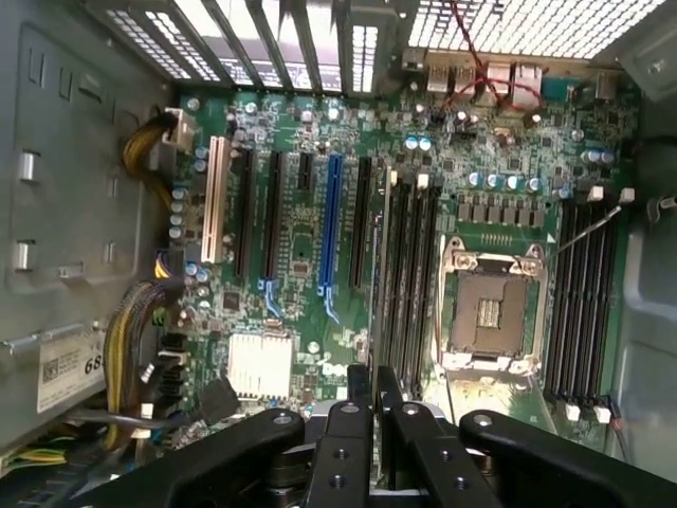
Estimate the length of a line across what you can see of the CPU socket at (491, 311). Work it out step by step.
Physical span ≈ 8.1 cm
Edge pixels: (488, 370), (495, 254)
Span in pixels = √((495 − 488)² + (370 − 254)²) = 116 px
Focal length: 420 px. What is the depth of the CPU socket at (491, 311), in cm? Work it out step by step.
Depth = focal length × physical span / span in pixels = 420 × 8.1 / 116 = 29.3 cm
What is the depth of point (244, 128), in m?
0.294
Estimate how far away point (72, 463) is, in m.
0.237
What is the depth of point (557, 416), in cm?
28.8
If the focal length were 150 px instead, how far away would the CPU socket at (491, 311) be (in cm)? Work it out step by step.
Depth = focal length × physical span / span in pixels = 150 × 8.1 / 116 = 10.5 cm
